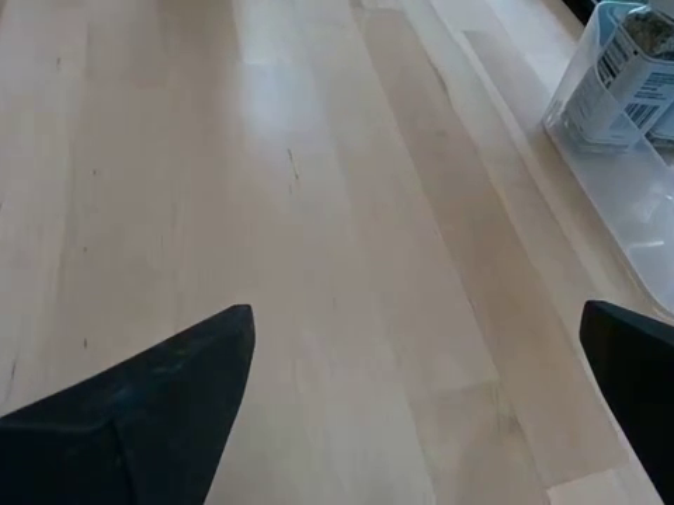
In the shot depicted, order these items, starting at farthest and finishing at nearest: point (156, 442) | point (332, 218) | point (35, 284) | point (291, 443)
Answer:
1. point (332, 218)
2. point (35, 284)
3. point (291, 443)
4. point (156, 442)

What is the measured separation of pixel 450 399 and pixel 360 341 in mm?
47

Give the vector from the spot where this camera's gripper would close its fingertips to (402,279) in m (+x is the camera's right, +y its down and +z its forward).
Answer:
(0.015, -0.005, 0.124)

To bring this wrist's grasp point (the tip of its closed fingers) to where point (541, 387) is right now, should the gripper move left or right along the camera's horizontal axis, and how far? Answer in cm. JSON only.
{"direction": "right", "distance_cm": 7.8}

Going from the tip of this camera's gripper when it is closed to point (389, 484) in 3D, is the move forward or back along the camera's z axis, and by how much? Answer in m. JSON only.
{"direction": "forward", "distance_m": 0.069}

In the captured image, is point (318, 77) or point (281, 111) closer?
point (281, 111)

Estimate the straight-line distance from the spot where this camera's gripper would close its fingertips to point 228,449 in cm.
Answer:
10.7

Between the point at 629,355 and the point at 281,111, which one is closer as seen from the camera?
the point at 629,355

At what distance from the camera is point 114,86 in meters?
0.28

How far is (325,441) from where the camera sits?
0.18 meters

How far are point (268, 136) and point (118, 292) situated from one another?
12.3 centimetres

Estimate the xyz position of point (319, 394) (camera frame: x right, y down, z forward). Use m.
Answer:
(-0.007, 0.060, 0.193)

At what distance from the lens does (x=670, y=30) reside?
0.785 ft

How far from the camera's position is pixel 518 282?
0.24 m

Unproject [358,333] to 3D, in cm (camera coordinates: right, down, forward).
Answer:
(1.0, 3.7, 21.2)

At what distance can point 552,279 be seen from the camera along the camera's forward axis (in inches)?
9.69

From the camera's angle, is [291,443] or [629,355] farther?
[291,443]

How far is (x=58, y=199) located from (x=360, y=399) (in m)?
0.17

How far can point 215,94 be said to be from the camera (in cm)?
28.9

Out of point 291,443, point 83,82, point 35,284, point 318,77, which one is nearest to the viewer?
point 291,443

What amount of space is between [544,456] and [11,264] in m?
0.24

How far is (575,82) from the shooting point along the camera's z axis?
0.30m

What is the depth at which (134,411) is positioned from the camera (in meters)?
0.07

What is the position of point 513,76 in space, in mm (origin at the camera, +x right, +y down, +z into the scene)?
(141, -141, 357)

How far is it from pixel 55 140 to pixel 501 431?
264 mm

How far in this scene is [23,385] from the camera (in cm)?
18.0

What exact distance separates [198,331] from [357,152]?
207mm
